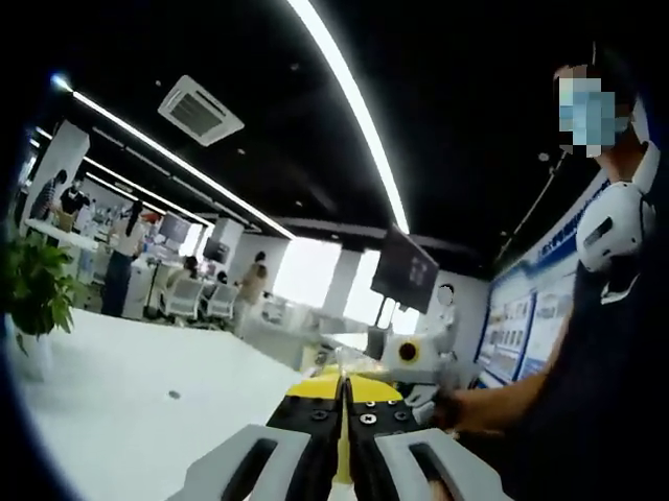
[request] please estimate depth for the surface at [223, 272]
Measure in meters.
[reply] 3.09m.
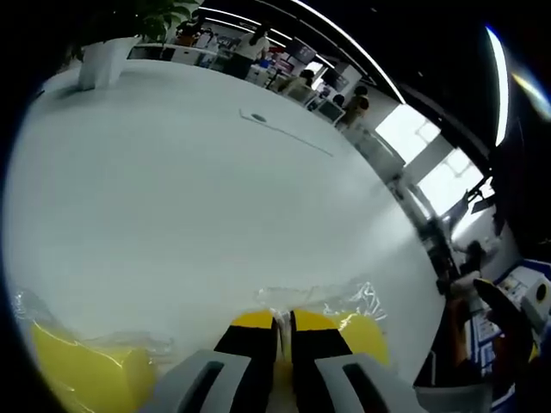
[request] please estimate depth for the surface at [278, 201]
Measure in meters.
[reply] 0.22m.
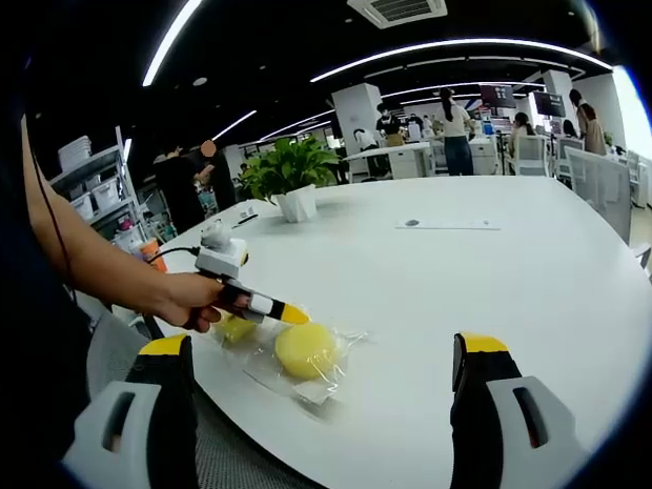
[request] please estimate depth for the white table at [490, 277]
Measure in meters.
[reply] 0.31m.
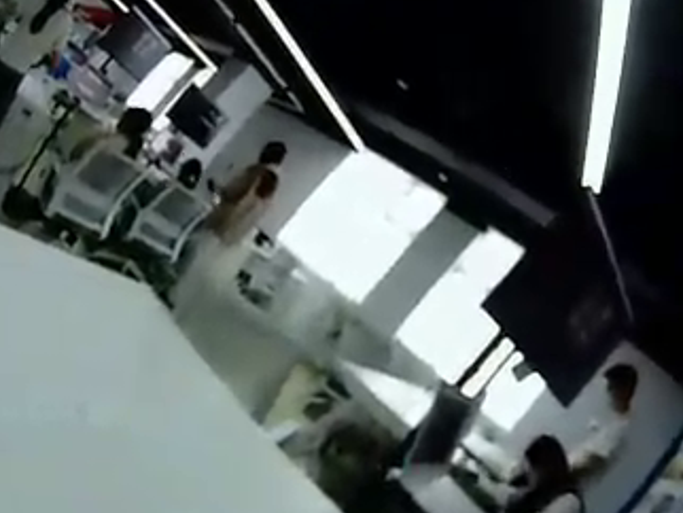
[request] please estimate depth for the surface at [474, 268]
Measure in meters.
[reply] 4.84m.
